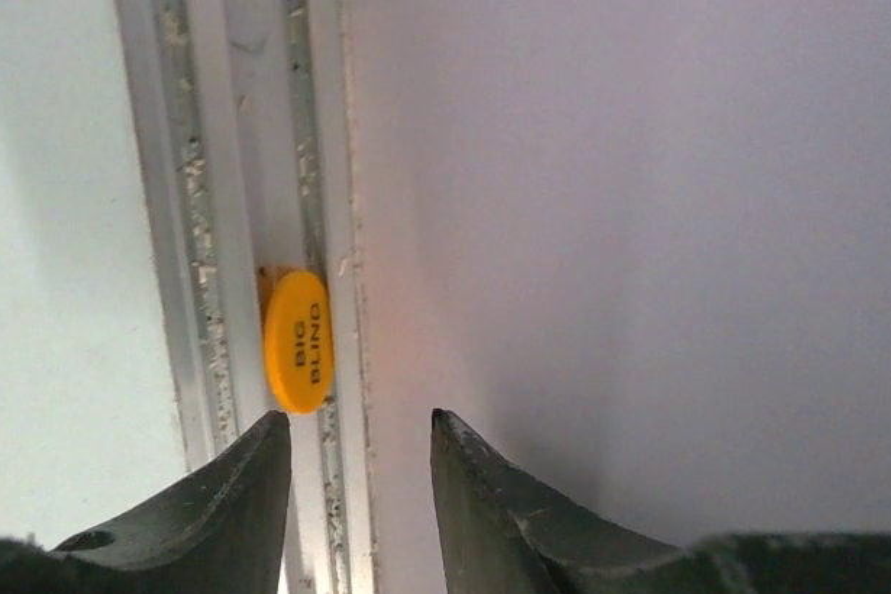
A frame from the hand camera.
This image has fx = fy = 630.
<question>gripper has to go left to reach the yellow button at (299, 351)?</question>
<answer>Yes.</answer>
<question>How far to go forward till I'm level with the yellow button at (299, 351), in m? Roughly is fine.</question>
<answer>0.05 m or so.</answer>
